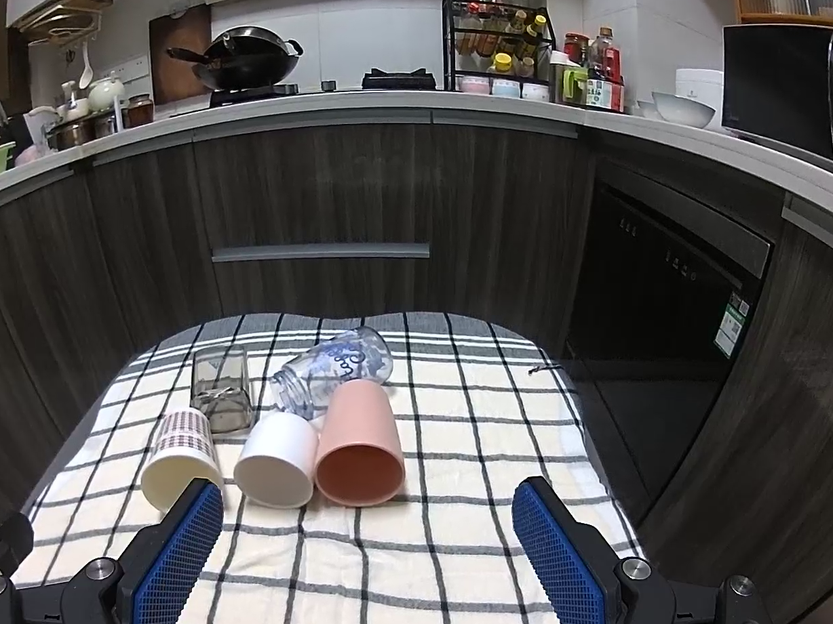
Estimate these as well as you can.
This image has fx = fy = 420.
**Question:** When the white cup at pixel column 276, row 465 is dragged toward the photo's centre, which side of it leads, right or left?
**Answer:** right

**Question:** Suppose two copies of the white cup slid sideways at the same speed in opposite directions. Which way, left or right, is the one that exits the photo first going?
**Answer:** left

